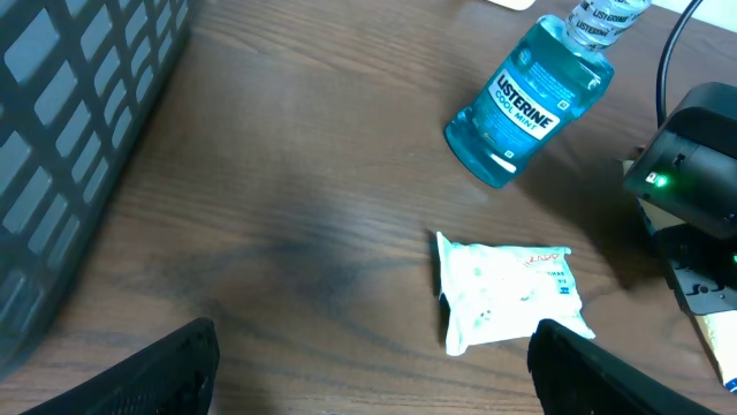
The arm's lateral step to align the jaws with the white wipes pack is 99 mm right.
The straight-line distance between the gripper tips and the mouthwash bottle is 233 mm.
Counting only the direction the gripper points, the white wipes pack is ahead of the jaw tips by 145 mm.
